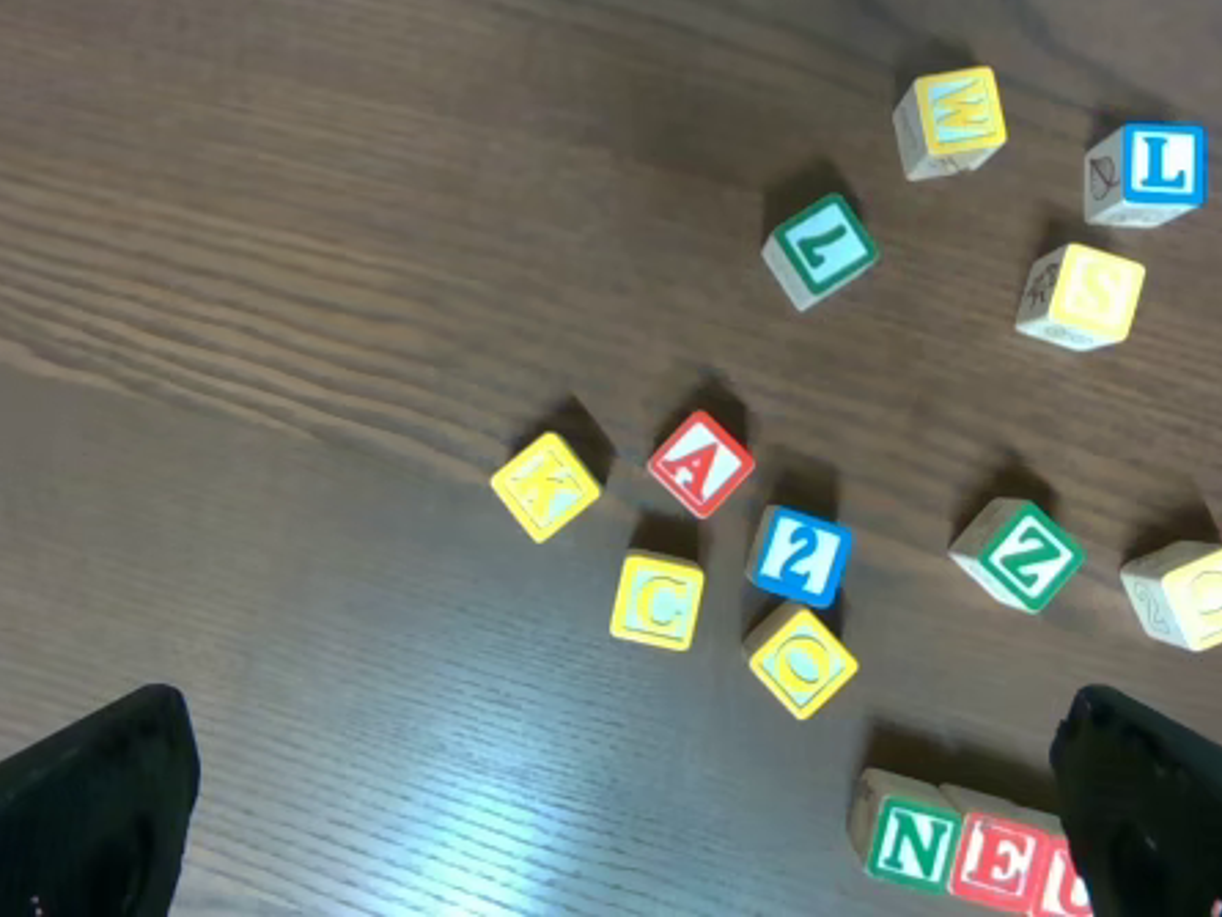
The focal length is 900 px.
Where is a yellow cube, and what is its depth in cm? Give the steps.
Location: (545, 487)
Opposite edges: (513, 511), (578, 460)
Apparent span = √((578 - 513)² + (511 - 460)²) = 83 px
Actual span ≈ 3.0 cm
Distance = focal length × actual span / apparent span = 900 × 3.0 / 83 = 32.5 cm
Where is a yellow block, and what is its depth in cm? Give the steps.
Location: (660, 588)
Opposite edges: (648, 645), (667, 559)
Apparent span = √((667 - 648)² + (645 - 559)²) = 88 px
Actual span ≈ 3.2 cm
Distance = focal length × actual span / apparent span = 900 × 3.2 / 88 = 32.7 cm
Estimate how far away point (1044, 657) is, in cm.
34.9
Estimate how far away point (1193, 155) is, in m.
0.327
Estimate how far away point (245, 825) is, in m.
0.353
